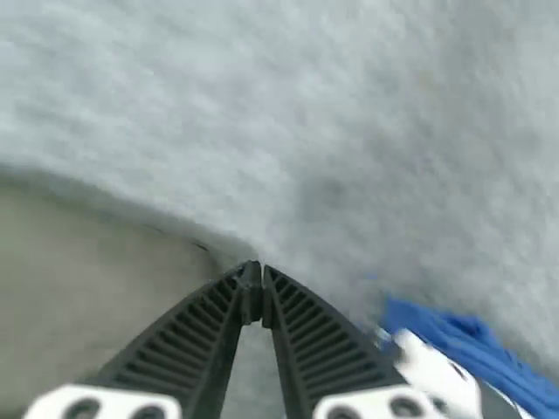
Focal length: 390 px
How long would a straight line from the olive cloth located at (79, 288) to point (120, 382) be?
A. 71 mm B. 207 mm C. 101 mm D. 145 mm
C.
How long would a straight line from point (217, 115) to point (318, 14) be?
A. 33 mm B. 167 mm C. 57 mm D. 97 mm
C.
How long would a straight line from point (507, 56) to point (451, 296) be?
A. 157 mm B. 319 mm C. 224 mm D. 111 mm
D.
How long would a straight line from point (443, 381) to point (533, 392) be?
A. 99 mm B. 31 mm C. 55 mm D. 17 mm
C.
